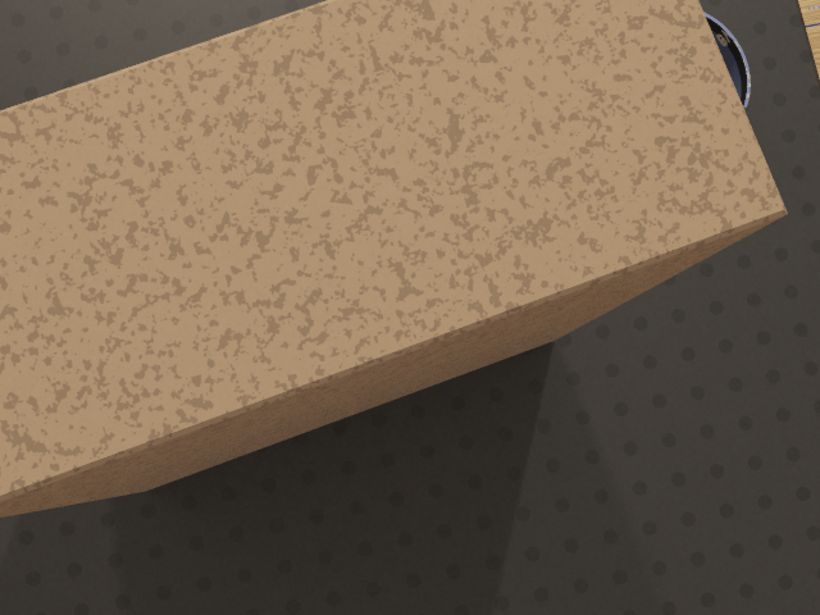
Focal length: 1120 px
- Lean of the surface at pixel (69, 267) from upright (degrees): 90 degrees
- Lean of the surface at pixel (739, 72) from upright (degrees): 1 degree
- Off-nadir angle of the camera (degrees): 8 degrees
